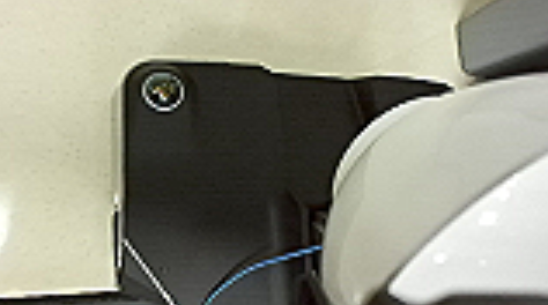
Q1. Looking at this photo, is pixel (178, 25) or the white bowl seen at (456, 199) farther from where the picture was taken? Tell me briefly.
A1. Of pixel (178, 25) and the white bowl seen at (456, 199), the camera is farther from pixel (178, 25).

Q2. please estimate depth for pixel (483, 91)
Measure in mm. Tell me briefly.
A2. Measured from the camera, pixel (483, 91) is 197 mm away.

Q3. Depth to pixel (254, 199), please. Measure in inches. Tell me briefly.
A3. In camera coordinates, pixel (254, 199) has a depth of 17.1 in.

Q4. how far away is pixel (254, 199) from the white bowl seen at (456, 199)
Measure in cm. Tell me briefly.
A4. distance from the white bowl seen at (456, 199) to pixel (254, 199) is roughly 30.9 cm

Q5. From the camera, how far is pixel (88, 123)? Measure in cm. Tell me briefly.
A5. Pixel (88, 123) lies at roughly 64.7 cm from the camera.

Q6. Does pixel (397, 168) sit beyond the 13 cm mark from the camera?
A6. yes

